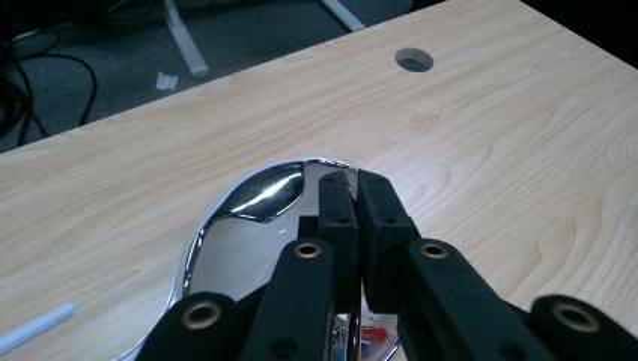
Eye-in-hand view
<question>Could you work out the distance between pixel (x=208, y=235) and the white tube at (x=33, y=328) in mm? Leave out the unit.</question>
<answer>181</answer>
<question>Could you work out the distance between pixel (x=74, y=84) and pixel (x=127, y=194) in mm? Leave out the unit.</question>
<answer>1327</answer>
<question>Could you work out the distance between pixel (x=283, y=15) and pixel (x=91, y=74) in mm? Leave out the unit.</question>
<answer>901</answer>
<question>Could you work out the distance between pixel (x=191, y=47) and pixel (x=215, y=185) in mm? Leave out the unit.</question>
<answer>1282</answer>
